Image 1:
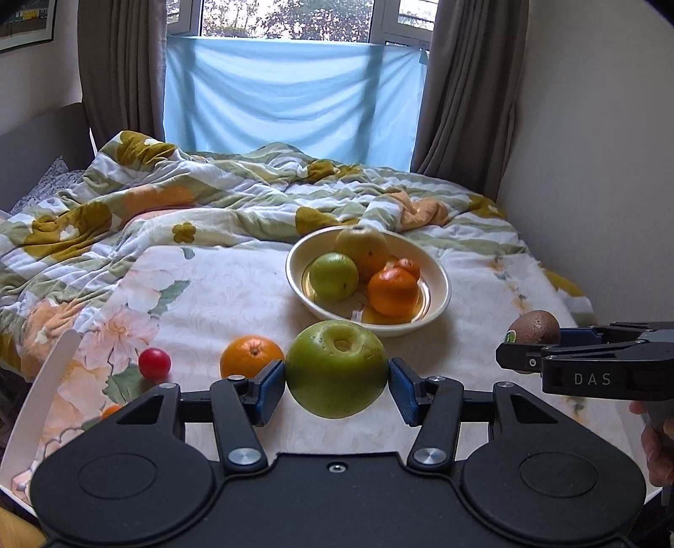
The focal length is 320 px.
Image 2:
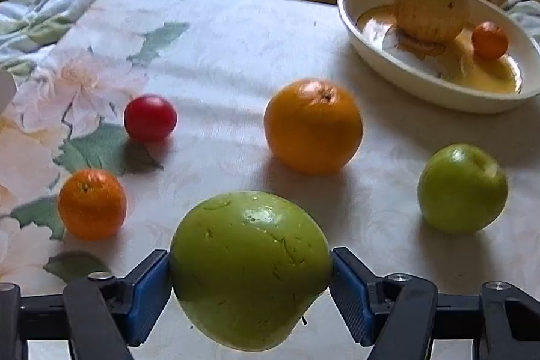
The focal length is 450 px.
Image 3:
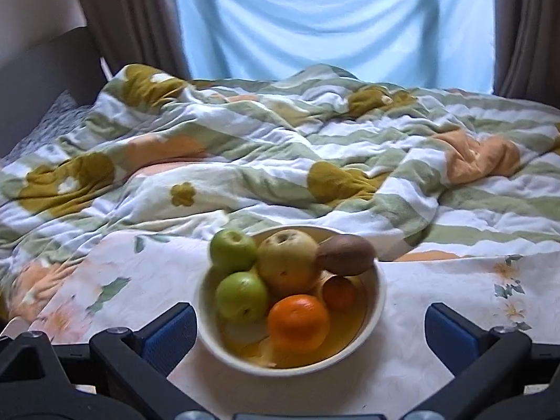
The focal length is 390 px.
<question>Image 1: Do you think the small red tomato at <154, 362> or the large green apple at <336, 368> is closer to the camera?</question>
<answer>the large green apple</answer>
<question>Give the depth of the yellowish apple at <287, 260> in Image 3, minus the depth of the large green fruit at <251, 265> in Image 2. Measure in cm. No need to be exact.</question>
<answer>26 centimeters</answer>
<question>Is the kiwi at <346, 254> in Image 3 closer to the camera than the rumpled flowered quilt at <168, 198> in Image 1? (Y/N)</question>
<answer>Y</answer>
